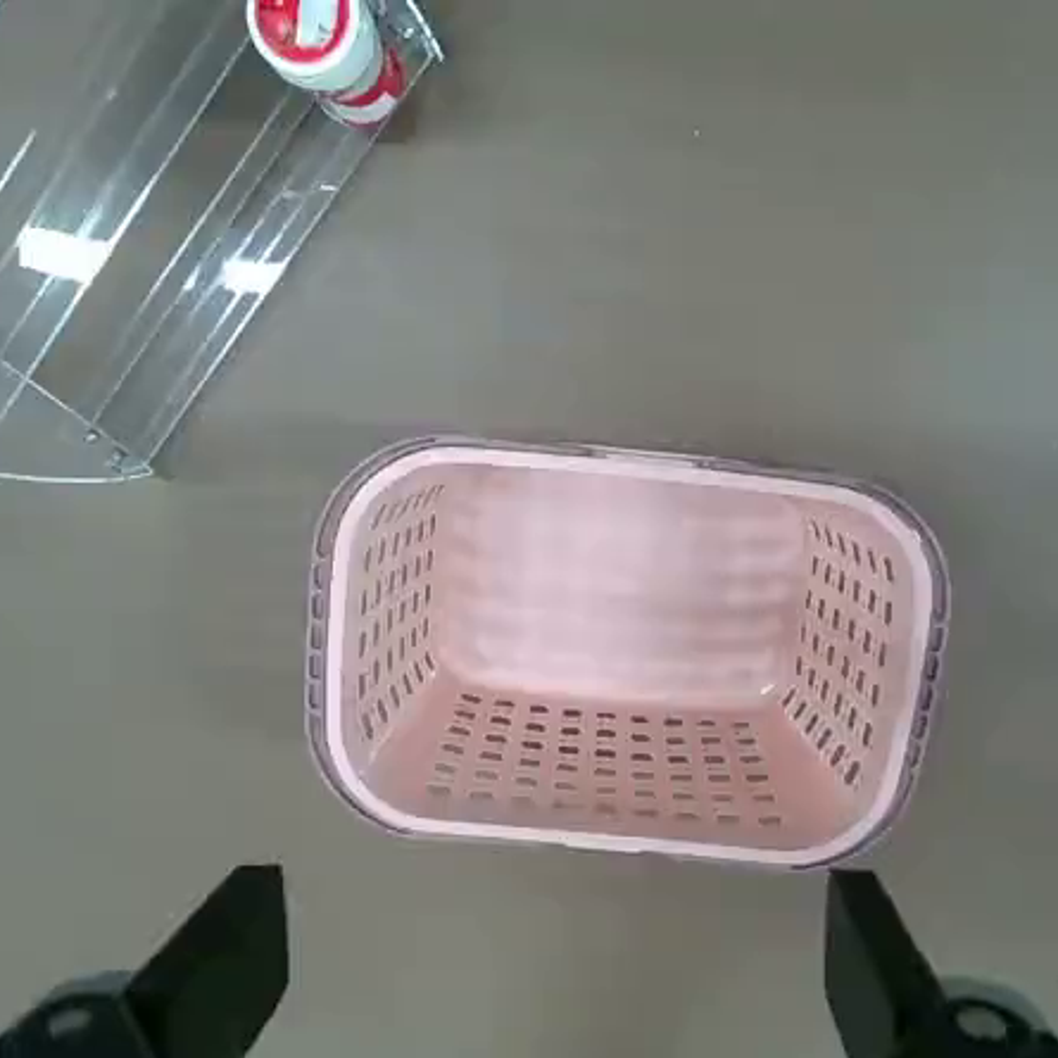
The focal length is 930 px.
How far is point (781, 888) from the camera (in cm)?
65.8
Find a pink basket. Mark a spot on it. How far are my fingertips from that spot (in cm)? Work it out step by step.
Where the fingertips would meet: at (561, 883), depth ≈ 15.6 cm
Pink basket: at (633, 688), depth ≈ 61.7 cm
Forward = object depth - fingertip depth = 61.7 - 15.6 = 46.1 cm
Right of the fingertips ≈ 2.4 cm
Down from the fingertips ≈ 1.9 cm
Distance = √(forward² + right² + down²) = √(46.1² + 2.4² + 1.9²) = 46.2 cm
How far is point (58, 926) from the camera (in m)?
0.655
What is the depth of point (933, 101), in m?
0.549
